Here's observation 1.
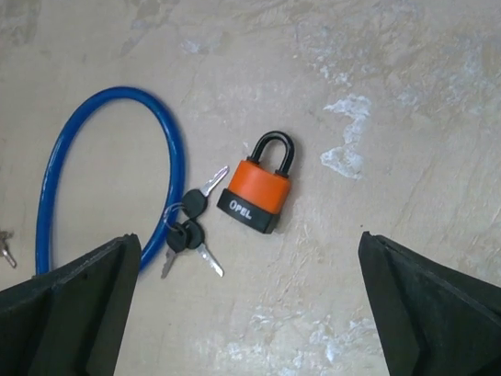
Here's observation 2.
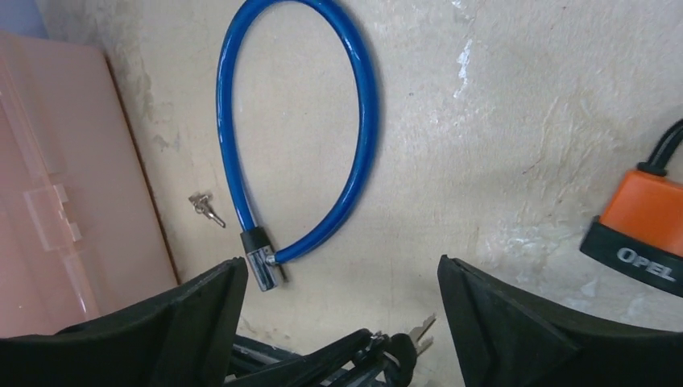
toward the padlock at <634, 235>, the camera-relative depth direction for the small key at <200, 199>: closer
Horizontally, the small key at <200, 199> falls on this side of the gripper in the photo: left
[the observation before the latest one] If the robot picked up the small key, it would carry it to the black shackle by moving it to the right in the frame.
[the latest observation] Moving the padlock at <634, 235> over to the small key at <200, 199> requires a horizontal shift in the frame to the left.
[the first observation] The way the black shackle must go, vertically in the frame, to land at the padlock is down.
